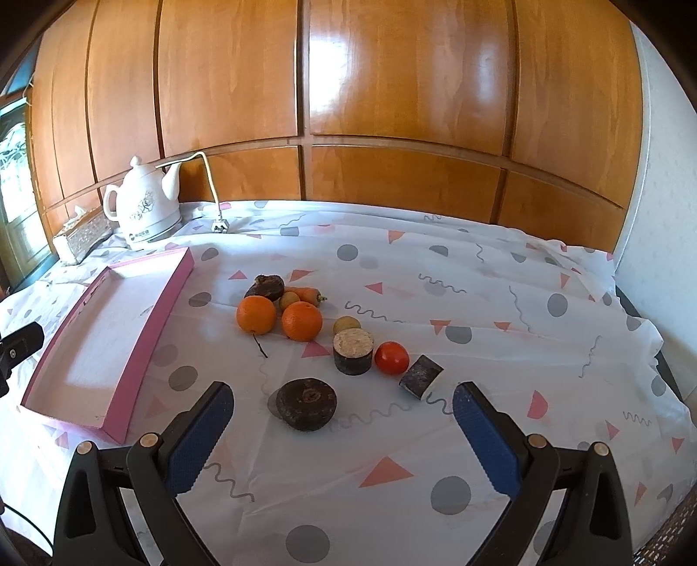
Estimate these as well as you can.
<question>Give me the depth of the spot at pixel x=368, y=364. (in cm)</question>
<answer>about 22.8 centimeters</answer>
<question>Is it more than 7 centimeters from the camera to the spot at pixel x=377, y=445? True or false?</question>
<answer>true</answer>
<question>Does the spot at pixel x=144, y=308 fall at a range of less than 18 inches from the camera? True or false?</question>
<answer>true</answer>
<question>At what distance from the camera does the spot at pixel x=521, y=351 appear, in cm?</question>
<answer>about 24.3 centimeters</answer>
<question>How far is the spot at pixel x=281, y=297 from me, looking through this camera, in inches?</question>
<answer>about 11.0 inches</answer>
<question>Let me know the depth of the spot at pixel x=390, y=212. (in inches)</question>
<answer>about 18.7 inches</answer>
